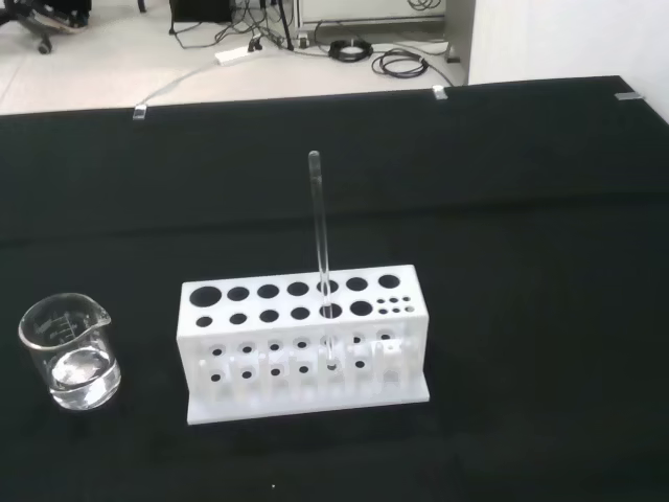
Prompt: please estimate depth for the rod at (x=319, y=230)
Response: Approximately 0.55m.

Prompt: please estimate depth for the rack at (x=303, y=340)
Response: Approximately 0.59m.

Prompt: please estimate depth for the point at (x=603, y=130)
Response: Approximately 1.00m.

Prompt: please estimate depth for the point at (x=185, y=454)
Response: Approximately 0.58m.

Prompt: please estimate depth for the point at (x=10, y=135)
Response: Approximately 1.00m.

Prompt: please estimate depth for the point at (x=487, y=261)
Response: Approximately 0.77m.

